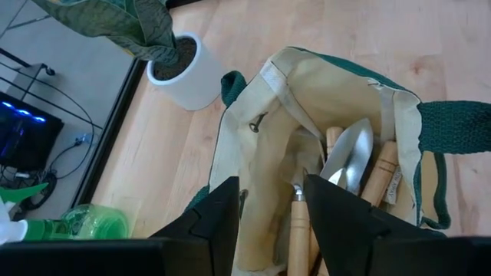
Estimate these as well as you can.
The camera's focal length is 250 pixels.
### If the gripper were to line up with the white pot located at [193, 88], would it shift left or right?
left

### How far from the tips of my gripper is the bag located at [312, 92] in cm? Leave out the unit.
13.2

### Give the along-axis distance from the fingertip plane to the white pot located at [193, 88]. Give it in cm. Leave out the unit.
26.0

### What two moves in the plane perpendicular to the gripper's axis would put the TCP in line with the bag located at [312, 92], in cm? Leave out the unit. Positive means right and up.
4.6, 2.1

